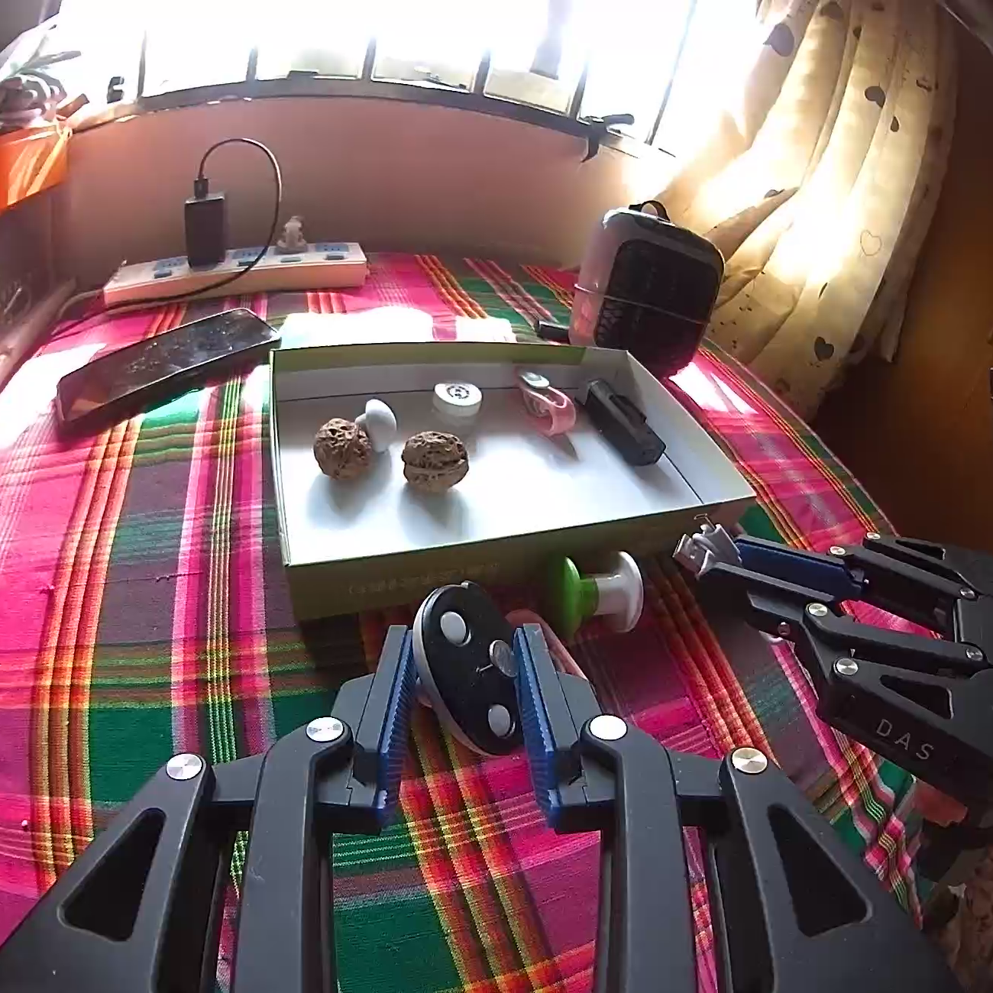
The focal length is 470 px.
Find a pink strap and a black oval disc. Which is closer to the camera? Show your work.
Pink strap: pixel (550, 405), depth ≈ 26.2 cm
Black oval disc: pixel (470, 668), depth ≈ 10.4 cm
Comparison: 10.4 < 26.2
Closer to the camera: black oval disc
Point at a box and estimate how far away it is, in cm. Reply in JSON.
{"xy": [386, 569], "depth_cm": 15.8}
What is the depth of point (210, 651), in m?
0.153
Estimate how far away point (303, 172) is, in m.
0.416
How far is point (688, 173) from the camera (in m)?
0.452
